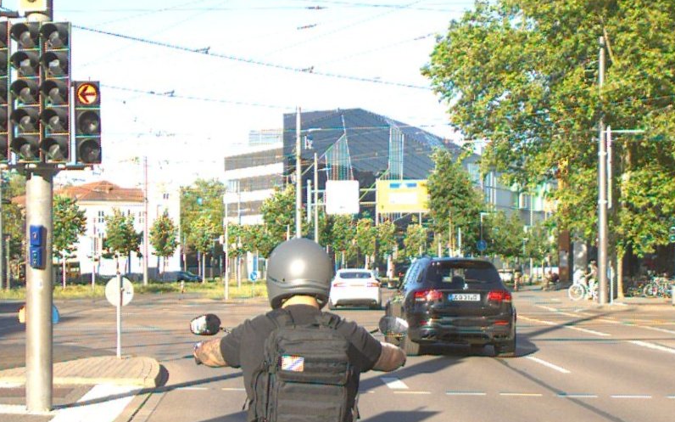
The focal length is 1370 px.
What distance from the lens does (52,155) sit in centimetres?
1369

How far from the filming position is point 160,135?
43950 mm

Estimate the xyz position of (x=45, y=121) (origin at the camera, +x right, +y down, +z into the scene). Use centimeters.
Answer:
(-294, -85, 1373)

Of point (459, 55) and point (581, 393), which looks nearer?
point (581, 393)

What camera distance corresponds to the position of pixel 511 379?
62.0 feet

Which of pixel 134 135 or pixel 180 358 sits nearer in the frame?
pixel 180 358

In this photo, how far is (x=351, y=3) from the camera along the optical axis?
23280 millimetres

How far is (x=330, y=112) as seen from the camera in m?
36.4

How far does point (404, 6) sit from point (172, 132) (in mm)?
17973

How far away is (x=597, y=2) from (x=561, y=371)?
1806 inches

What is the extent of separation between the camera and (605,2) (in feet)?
215

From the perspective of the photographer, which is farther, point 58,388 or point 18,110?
point 58,388

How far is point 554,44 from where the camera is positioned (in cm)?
6498

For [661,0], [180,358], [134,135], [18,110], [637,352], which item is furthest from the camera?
[661,0]

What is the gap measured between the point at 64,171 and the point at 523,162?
2273 inches

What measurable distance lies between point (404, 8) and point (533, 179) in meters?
42.9

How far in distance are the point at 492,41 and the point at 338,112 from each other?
28920 millimetres

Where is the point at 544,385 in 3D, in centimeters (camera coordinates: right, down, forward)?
(277, 222, 1834)

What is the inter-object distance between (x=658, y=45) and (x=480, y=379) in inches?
1864

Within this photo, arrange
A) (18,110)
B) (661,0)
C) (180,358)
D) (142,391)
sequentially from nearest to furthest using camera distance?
(18,110), (142,391), (180,358), (661,0)

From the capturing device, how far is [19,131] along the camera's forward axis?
13.8 meters

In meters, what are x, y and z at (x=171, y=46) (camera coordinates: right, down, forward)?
(-3.18, -2.99, 26.25)

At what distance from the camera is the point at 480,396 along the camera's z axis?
16.6m
